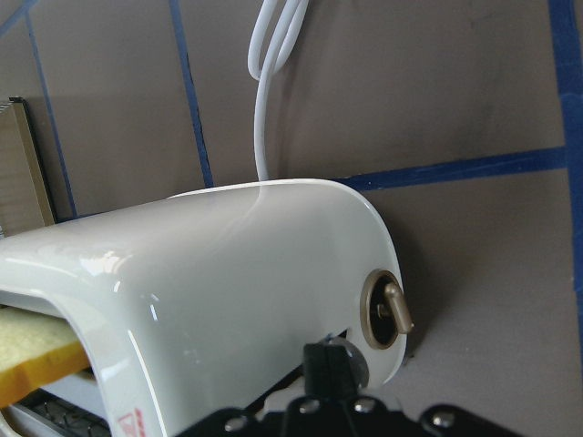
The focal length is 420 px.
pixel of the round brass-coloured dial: column 385, row 310
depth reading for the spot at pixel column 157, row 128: 36 centimeters.
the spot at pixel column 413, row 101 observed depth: 22 centimeters.
